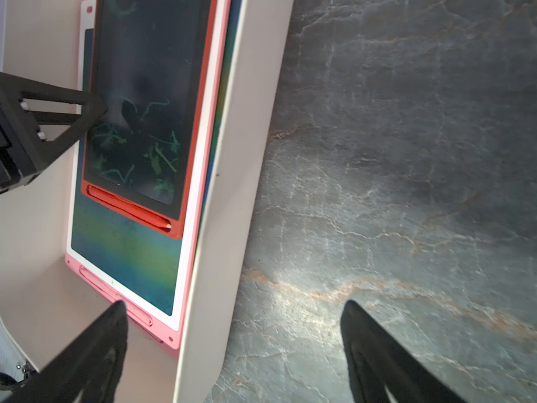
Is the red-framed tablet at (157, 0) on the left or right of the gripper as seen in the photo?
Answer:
left
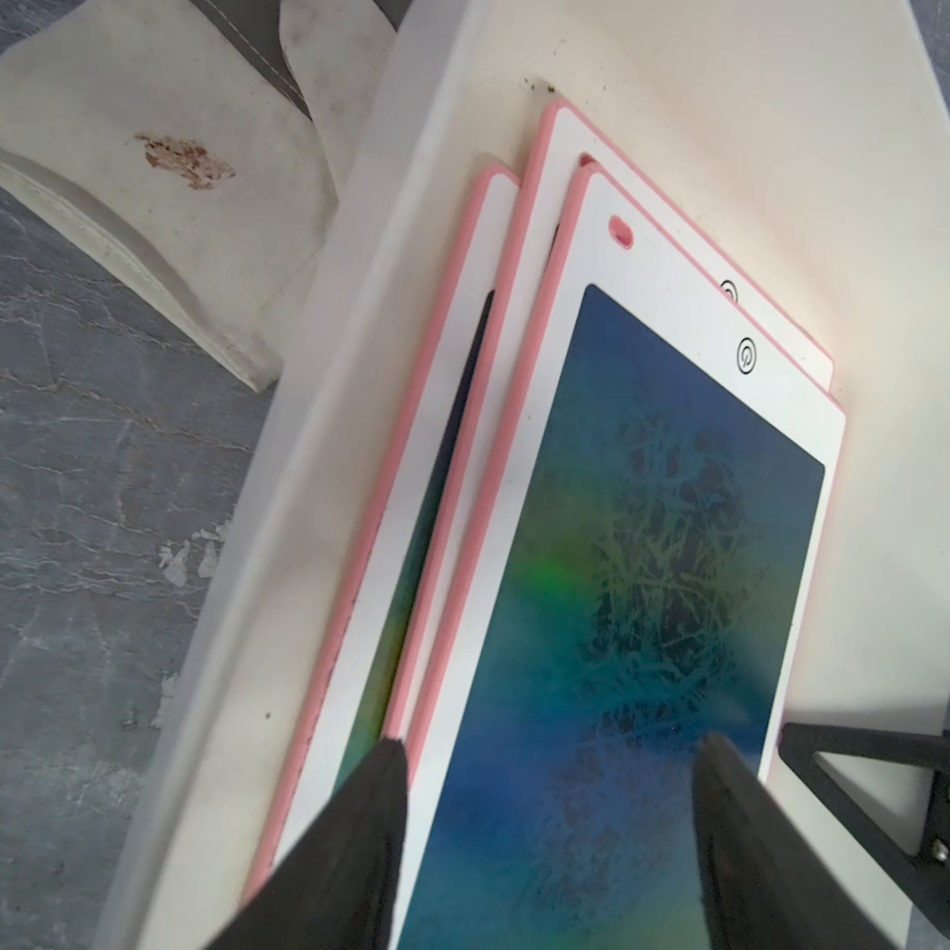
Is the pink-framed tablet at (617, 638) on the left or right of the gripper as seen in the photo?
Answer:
right
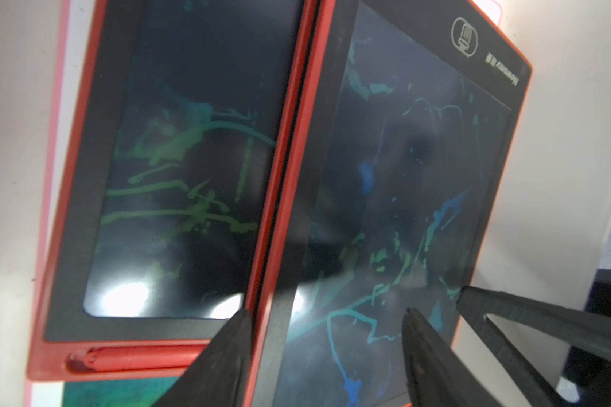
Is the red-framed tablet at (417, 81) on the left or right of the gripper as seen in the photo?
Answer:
right
